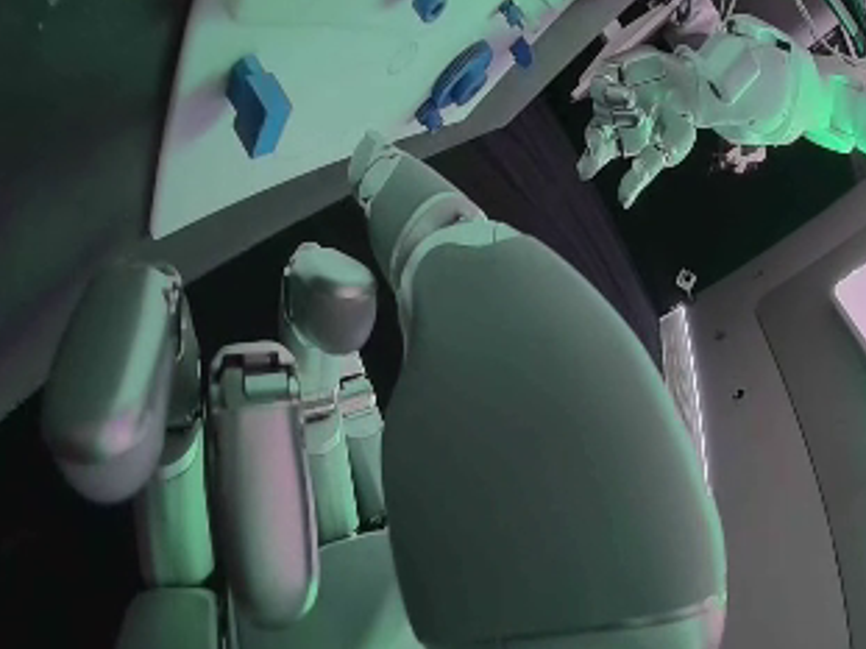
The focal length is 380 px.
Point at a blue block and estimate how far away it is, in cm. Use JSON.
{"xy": [257, 104], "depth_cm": 11.8}
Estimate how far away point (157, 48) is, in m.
0.092
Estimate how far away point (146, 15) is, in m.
0.080
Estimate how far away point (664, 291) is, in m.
2.852
